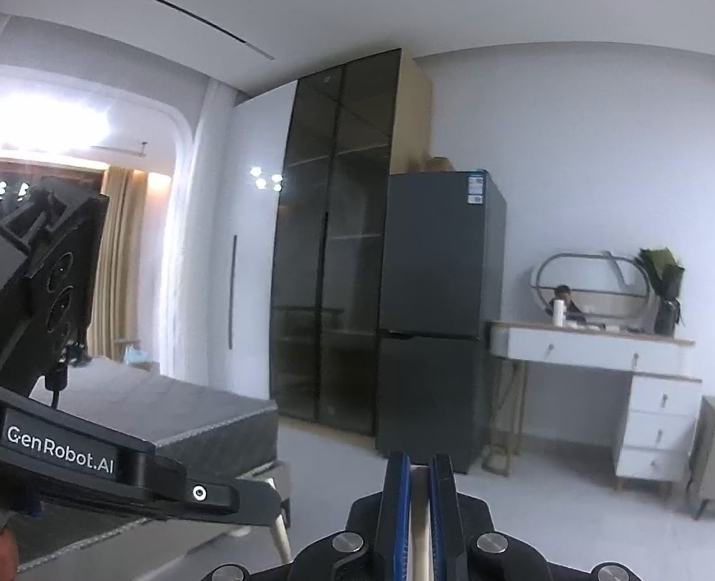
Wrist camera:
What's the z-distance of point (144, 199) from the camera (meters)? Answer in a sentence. In camera coordinates, point (144, 199) has a depth of 4.036 meters.
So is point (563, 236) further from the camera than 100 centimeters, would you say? yes
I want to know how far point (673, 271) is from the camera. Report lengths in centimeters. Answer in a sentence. The distance between the lens and point (673, 271) is 141.7 centimeters.
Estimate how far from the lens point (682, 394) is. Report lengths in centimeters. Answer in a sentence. In this image, the depth of point (682, 394) is roughly 116.4 centimeters.
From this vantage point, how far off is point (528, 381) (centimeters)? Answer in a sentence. Seen from the camera, point (528, 381) lies at a depth of 196.1 centimeters.
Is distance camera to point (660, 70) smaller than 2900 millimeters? yes
